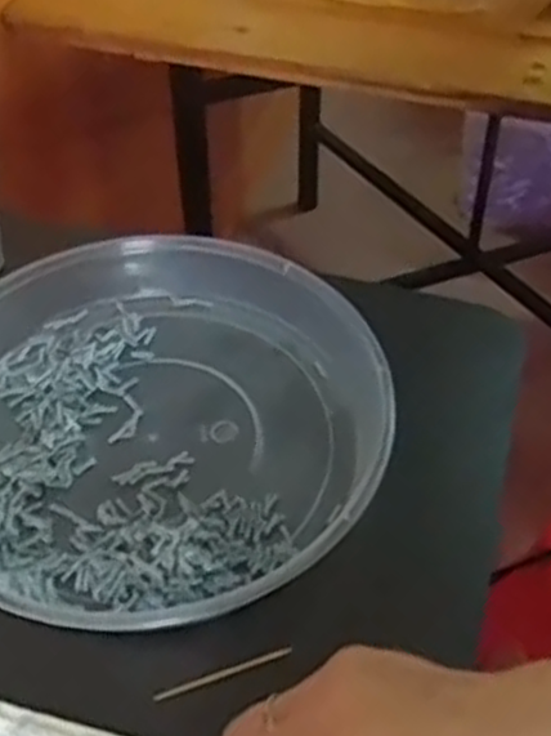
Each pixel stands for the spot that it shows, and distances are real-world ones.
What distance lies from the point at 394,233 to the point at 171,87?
2.069 ft

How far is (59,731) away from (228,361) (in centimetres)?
21.3

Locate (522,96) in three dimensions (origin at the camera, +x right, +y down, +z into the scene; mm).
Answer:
(201, -221, 750)

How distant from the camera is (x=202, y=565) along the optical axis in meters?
0.43

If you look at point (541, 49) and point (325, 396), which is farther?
point (541, 49)

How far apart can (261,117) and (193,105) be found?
0.56 m

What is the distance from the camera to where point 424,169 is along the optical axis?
177.6 centimetres

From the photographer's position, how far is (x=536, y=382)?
138.4 centimetres

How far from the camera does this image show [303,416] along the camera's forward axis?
1.627ft

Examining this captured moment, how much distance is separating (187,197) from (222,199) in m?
0.59

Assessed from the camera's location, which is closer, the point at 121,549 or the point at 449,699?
the point at 449,699

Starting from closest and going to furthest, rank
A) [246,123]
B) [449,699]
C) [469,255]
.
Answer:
[449,699]
[469,255]
[246,123]

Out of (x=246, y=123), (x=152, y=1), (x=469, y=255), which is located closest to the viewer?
(x=152, y=1)

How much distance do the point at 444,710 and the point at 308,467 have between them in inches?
7.00

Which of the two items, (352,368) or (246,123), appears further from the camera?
(246,123)

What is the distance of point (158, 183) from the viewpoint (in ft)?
3.89

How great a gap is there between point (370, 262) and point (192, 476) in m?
1.25

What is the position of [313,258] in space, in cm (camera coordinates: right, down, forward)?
(7.1, -20.7, 175.6)

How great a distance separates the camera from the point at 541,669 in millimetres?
340

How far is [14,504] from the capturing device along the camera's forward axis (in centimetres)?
45.1

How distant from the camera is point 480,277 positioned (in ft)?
4.59

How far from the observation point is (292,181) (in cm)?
176.0

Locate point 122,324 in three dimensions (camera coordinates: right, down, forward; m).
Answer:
(-0.087, -0.025, 0.533)
